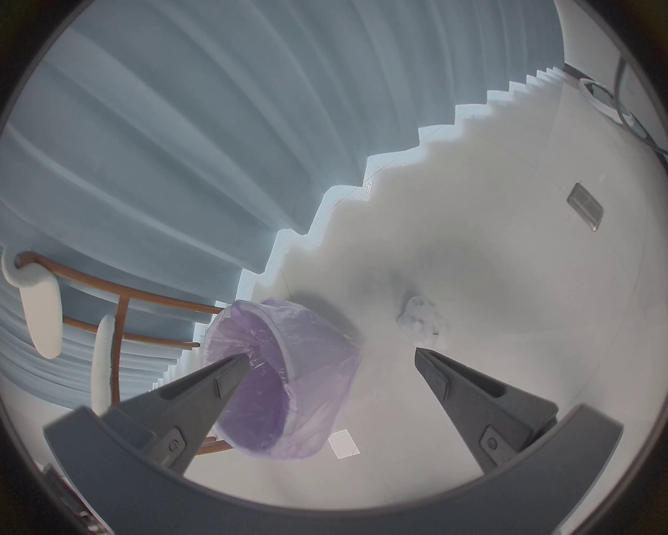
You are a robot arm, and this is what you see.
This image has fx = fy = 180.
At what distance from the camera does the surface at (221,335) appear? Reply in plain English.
From where the picture was taken, the surface at (221,335) is about 283 mm away.

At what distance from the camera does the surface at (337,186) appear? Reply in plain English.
From where the picture was taken, the surface at (337,186) is about 597 mm away.

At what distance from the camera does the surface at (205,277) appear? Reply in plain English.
From where the picture was taken, the surface at (205,277) is about 537 mm away.

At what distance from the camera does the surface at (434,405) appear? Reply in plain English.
From where the picture was taken, the surface at (434,405) is about 285 mm away.

